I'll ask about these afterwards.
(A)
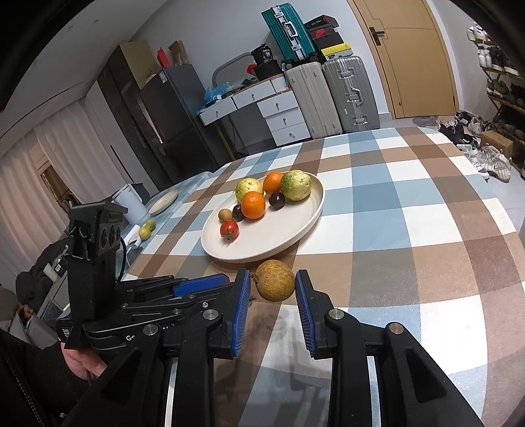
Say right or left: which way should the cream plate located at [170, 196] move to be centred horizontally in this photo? right
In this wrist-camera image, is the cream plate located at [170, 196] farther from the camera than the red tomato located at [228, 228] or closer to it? farther
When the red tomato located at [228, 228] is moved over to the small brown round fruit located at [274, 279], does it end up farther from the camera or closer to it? closer
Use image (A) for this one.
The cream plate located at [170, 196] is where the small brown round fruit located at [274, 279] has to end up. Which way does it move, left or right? left
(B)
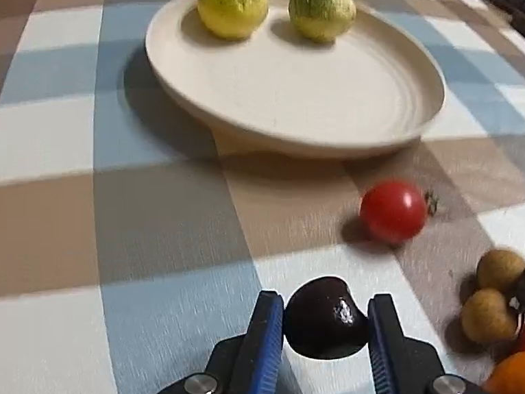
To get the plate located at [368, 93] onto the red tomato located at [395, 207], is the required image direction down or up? down
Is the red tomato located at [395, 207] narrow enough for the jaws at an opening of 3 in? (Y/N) Y.
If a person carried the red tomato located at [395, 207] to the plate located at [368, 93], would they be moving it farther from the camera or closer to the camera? farther
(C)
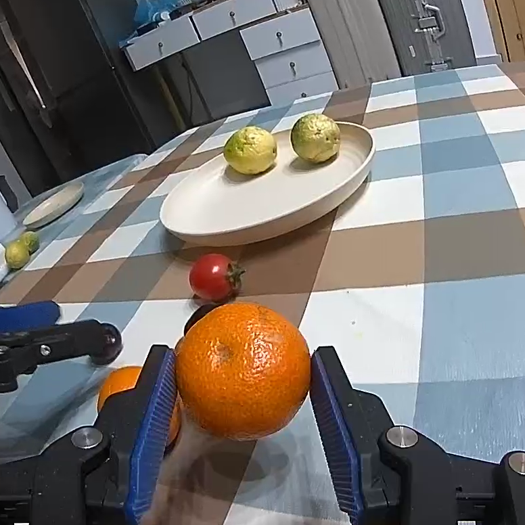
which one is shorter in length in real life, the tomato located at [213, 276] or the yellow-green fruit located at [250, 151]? tomato
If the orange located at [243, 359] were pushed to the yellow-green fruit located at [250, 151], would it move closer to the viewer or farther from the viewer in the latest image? farther
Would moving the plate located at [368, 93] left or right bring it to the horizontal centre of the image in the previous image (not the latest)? left
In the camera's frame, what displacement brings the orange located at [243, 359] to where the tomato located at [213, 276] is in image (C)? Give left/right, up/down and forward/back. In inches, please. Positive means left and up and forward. (1, 1, 6)
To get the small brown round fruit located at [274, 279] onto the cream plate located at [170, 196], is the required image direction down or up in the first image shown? up
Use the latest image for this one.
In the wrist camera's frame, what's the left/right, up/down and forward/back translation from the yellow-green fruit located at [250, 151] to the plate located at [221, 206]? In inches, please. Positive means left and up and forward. (1, -2, 0)
